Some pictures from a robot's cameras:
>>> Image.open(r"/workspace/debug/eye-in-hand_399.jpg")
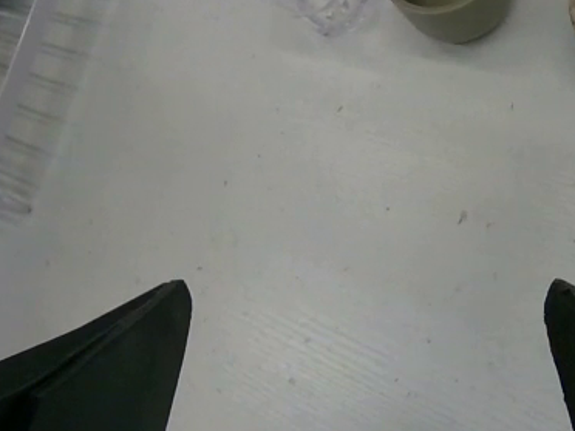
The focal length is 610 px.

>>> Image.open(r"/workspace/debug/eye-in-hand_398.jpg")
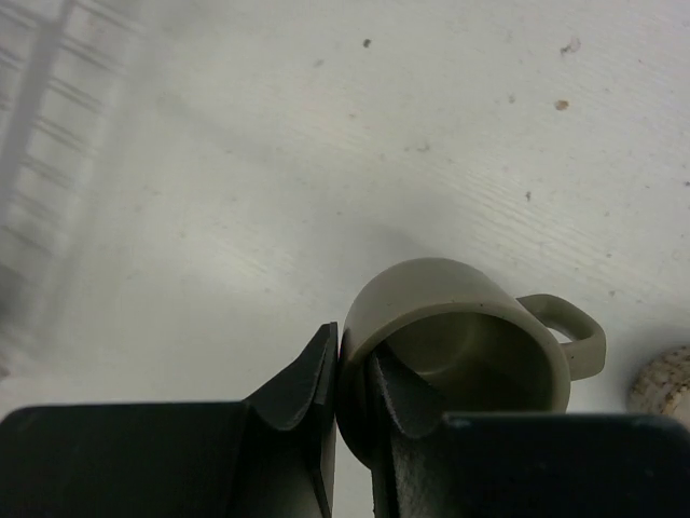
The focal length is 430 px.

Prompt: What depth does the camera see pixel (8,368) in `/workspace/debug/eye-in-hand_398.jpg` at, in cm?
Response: I'd say 31.1 centimetres.

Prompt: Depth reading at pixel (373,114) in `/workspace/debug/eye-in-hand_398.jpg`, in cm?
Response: 23.5 centimetres, roughly.

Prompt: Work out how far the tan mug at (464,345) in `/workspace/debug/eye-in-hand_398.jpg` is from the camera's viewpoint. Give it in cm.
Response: 15.7 centimetres or so.

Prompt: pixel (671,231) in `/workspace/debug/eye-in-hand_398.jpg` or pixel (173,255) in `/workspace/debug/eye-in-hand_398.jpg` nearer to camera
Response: Pretty sure it's pixel (671,231) in `/workspace/debug/eye-in-hand_398.jpg`.

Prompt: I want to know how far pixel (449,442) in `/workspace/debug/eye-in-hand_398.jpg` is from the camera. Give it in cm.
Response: Approximately 3.7 centimetres.

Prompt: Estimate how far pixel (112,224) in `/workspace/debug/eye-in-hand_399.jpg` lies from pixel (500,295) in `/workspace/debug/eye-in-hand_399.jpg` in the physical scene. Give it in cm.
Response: About 26.7 centimetres apart.

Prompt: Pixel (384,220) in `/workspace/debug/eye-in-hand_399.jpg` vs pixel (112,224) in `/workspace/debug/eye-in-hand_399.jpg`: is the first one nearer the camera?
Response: Yes

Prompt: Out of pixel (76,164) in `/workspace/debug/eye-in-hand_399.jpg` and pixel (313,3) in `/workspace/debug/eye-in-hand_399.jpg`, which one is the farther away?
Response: The more distant is pixel (76,164) in `/workspace/debug/eye-in-hand_399.jpg`.

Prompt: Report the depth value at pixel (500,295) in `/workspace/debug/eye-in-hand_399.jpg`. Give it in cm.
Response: It's 30.0 centimetres away.

